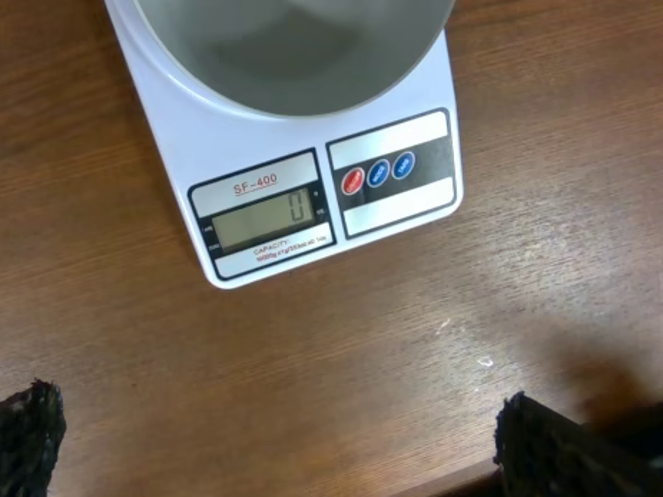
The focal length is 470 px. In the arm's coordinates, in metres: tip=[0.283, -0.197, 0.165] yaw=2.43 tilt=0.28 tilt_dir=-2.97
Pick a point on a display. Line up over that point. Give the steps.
Display: at (254, 224)
Spot straight below the gripper: (233, 246)
Error right in the picture ≈ 0.011 m
Error up in the picture ≈ 0.012 m
Picture right, in the arm's axes = (cos(yaw), sin(yaw)) = (cos(2.43), sin(2.43)) = (-0.757, 0.653)
Picture up, in the arm's axes = (-sin(yaw), cos(yaw)) = (-0.653, -0.757)
Move = error right * picture right + error up * picture up = 0.011 * (-0.757, 0.653) + 0.012 * (-0.653, -0.757) = (-0.016, -0.002) m
Target = tip + move = (0.283, -0.197) + (-0.016, -0.002) = (0.267, -0.199) m
Length of the move = sqrt((-0.016)^2 + (-0.002)^2) = 0.016 m
Lined up before moving (within 0.02 m)? 0.016 < 0.02, so yes
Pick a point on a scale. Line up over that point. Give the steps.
Scale: at (295, 82)
Spot straight below the gripper: (233, 246)
Error right in the picture ≈ 0.026 m
Error up in the picture ≈ 0.079 m
Picture right, in the arm's axes = (cos(yaw), sin(yaw)) = (cos(2.43), sin(2.43)) = (-0.757, 0.653)
Picture up, in the arm's axes = (-sin(yaw), cos(yaw)) = (-0.653, -0.757)
Move = error right * picture right + error up * picture up = 0.026 * (-0.757, 0.653) + 0.079 * (-0.653, -0.757) = (-0.071, -0.043) m
Target = tip + move = (0.283, -0.197) + (-0.071, -0.043) = (0.212, -0.240) m
Length of the move = sqrt((-0.071)^2 + (-0.043)^2) = 0.083 m
Lined up before moving (within 0.02 m)? 0.083 >= 0.02, so no
